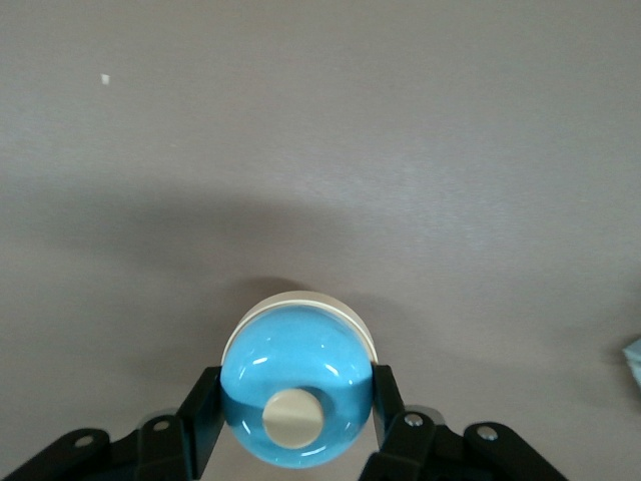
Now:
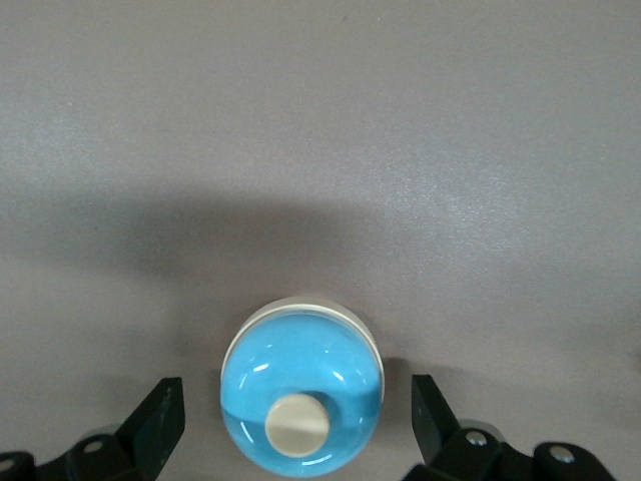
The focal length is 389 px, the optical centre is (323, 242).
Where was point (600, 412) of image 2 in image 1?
[577, 394]
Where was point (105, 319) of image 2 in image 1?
[198, 317]
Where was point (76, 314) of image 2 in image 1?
[174, 312]
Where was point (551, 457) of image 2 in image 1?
on the gripper
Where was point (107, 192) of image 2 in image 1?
[203, 217]
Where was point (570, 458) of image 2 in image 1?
on the gripper
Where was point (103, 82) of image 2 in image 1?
[203, 130]
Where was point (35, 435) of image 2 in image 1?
[139, 407]
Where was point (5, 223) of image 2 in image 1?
[120, 240]
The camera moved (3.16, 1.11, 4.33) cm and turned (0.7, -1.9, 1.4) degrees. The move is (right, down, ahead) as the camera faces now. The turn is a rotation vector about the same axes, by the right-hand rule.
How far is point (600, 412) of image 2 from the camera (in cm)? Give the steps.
In image 1: (577, 394)
Lens distortion: small
Corrected for the turn = (577, 394) rotated by (-0.7, 1.9, -1.4) degrees = (601, 396)
Parallax in y = 396 − 412 = -16 px
Pixels from centre = 396 − 242 = 154 px
Depth = (focal length × move down − pixels from centre × move ahead) ÷ parallax = (389 × 1.11 − 154 × 4.33) ÷ (-16) = (431.79 − 666.82) ÷ (-16) = -235.03 ÷ (-16) = 14.7 cm
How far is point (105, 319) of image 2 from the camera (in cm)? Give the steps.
In image 1: (198, 317)
Lens distortion: small
Corrected for the turn = (198, 317) rotated by (-0.7, 1.9, -1.4) degrees = (214, 324)
Parallax in x = 214 − 105 = 109 px
Pixels from centre = 214 − 323 = -109 px
Depth = (focal length × move right − pixels from centre × move ahead) ÷ parallax = (389 × 3.16 − (-109) × 4.33) ÷ 109 = (1229.24 − (-471.97)) ÷ 109 = 1701.21 ÷ 109 = 15.6 cm
